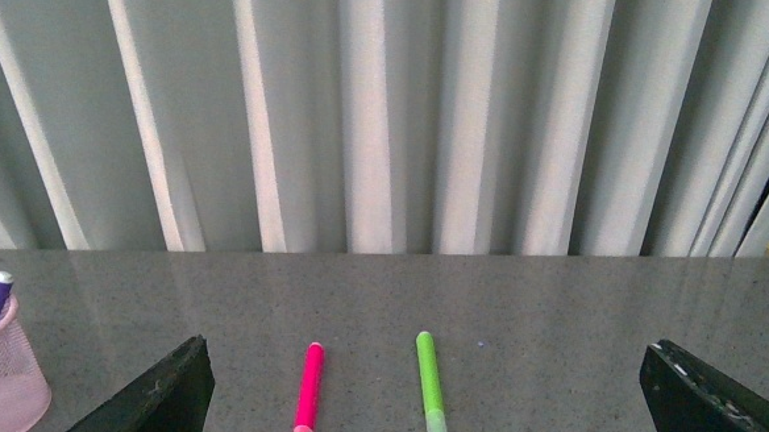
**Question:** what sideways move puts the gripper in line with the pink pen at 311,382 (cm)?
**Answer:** My estimate is 6.3 cm left.

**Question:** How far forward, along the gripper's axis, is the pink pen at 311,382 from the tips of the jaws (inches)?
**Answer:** 9.9 in along the approach axis.

